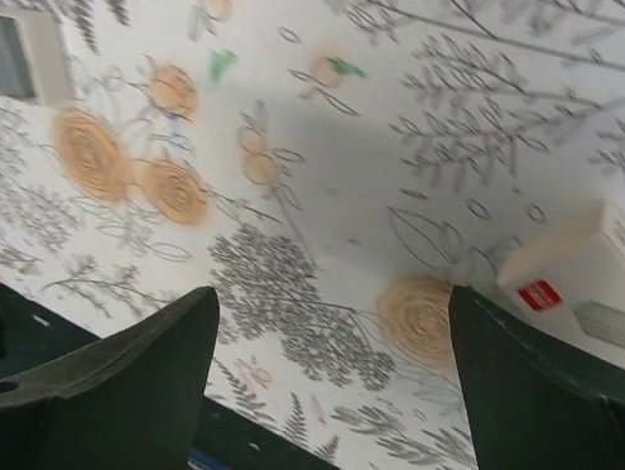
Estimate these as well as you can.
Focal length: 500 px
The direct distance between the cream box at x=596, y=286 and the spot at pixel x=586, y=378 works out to 48 millimetres.
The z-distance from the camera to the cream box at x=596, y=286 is 117 millimetres.
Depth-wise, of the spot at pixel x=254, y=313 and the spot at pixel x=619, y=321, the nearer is the spot at pixel x=619, y=321.
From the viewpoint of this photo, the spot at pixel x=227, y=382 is 239 millimetres away.
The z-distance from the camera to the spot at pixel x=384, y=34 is 126 millimetres.
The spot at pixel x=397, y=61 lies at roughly 128 millimetres from the camera.
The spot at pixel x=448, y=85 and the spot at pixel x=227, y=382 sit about 174 millimetres from each other.
